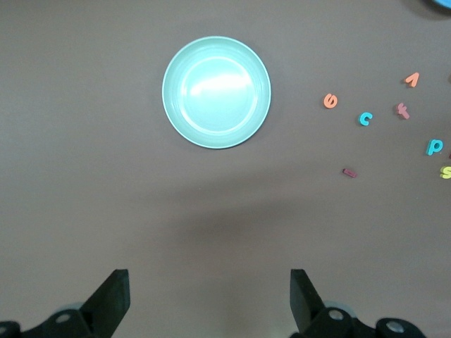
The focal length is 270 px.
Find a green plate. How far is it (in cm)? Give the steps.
Pixel: (216, 92)
Edge pixels: (216, 36), (216, 148)
Span in the image = 148 - 36 = 112 px
True span ≈ 20.0 cm
Depth = focal length × true span / span in the image = 270 × 20.0 / 112 = 48.2 cm
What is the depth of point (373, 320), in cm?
61.2
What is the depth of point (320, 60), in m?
0.51
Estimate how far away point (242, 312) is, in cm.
60.6
